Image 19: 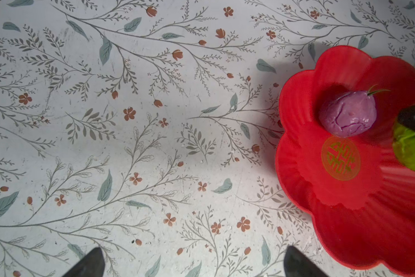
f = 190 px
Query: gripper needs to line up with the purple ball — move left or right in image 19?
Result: Right.
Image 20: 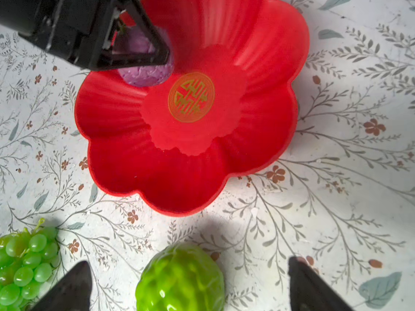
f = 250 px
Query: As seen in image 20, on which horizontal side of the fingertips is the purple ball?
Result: Left.
